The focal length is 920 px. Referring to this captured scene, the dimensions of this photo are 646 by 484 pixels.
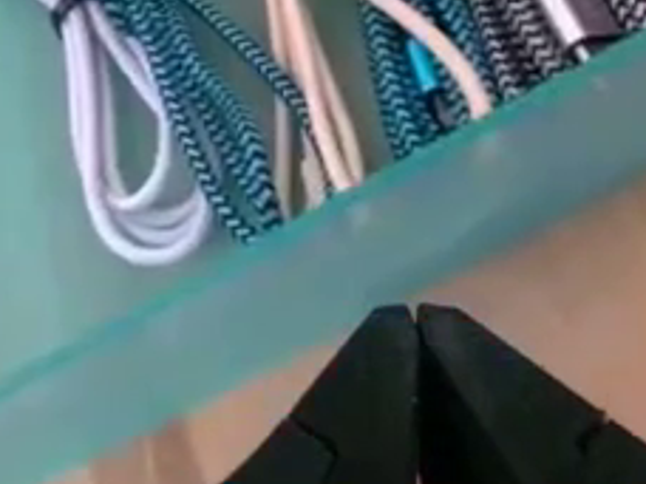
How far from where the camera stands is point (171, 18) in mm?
206

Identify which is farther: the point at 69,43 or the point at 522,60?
the point at 69,43

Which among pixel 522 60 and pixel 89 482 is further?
pixel 89 482

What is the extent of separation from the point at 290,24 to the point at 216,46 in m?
0.024

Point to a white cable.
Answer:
(128,91)

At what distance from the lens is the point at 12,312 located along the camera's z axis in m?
0.219

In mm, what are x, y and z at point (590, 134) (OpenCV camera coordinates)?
(38, -15, 129)

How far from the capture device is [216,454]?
0.184 m

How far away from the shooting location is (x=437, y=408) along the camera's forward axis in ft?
0.286

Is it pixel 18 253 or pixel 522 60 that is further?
pixel 18 253

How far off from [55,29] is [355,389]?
6.52 inches

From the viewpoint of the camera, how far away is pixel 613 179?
0.502 ft

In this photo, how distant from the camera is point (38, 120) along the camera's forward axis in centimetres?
22.7

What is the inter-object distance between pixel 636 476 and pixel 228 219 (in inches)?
5.04

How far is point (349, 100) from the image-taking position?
0.607 feet

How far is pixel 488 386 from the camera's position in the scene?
8.2 cm

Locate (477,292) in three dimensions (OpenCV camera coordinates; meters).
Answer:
(0.028, 0.009, 0.167)
